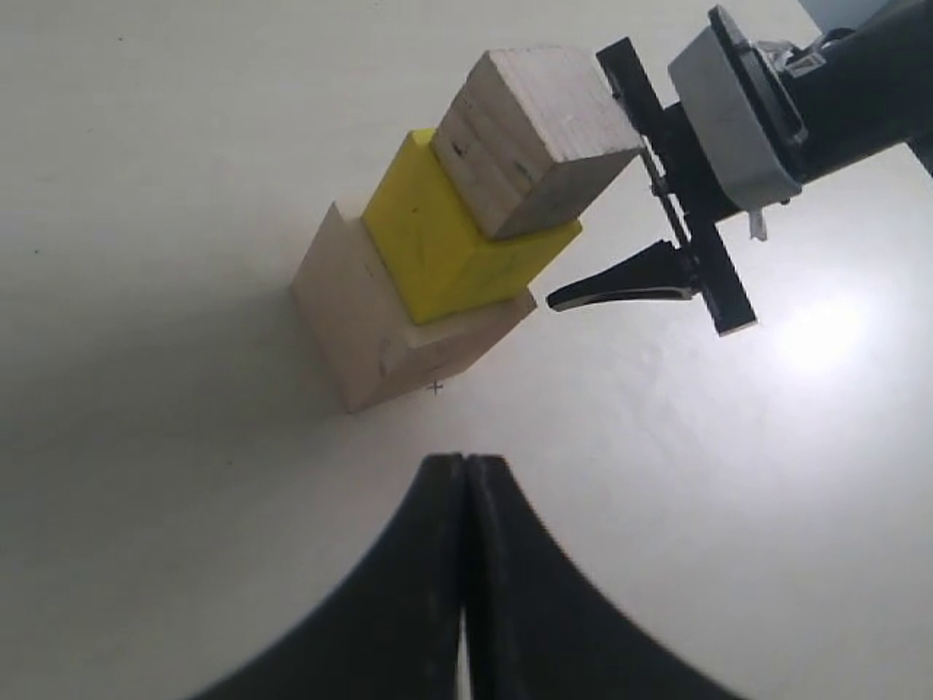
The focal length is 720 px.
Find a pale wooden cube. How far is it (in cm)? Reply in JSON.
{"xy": [532, 139], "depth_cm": 24.5}
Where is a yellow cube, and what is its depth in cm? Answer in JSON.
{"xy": [448, 270], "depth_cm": 28.7}
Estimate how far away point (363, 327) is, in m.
0.333
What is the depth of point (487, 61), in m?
0.254
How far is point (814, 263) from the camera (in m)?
0.630
